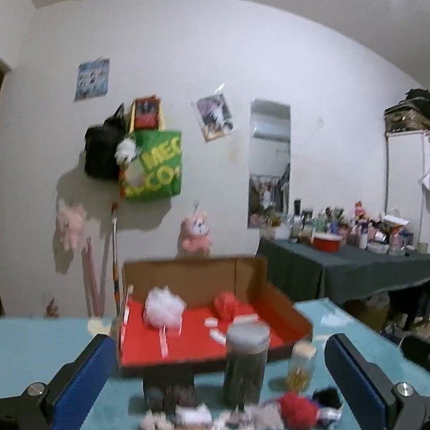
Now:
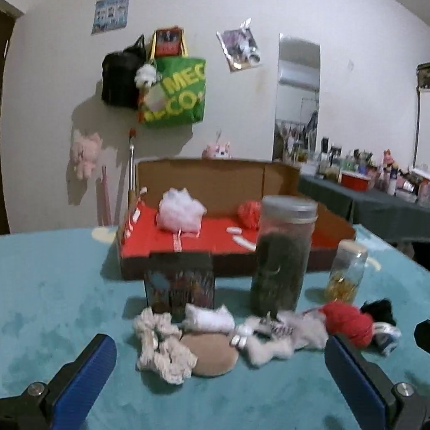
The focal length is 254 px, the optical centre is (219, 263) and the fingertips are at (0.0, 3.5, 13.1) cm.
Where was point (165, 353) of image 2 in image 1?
out of view
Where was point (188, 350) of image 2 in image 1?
out of view
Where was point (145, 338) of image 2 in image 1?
out of view
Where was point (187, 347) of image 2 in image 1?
out of view
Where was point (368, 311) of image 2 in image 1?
[318, 397]
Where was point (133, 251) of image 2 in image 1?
[129, 358]
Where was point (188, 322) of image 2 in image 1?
[178, 420]
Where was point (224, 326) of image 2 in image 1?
[204, 421]
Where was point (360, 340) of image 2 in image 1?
[306, 425]
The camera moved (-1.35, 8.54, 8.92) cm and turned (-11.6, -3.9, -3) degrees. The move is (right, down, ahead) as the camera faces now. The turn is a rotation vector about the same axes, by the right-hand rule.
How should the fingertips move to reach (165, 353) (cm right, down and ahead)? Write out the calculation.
Match in image 1: out of view, so can't triangulate
Depth ≈ 19.3 cm
Right of the camera ≈ -4.4 cm
Down from the camera ≈ 7.3 cm
Offset = (right, down, depth) - fingertips = (-4.4, 7.3, 19.3) - (0.0, 3.5, 13.1) = (-4.4, 3.8, 6.2) cm
If I closed now, would that point be between the fingertips? no
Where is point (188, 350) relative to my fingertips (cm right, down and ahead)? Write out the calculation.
Match in image 1: out of view, so can't triangulate
Depth ≈ 19.7 cm
Right of the camera ≈ -2.5 cm
Down from the camera ≈ 7.1 cm
Offset = (right, down, depth) - fingertips = (-2.5, 7.1, 19.7) - (0.0, 3.5, 13.1) = (-2.5, 3.6, 6.6) cm
If I closed now, would that point be between the fingertips? no
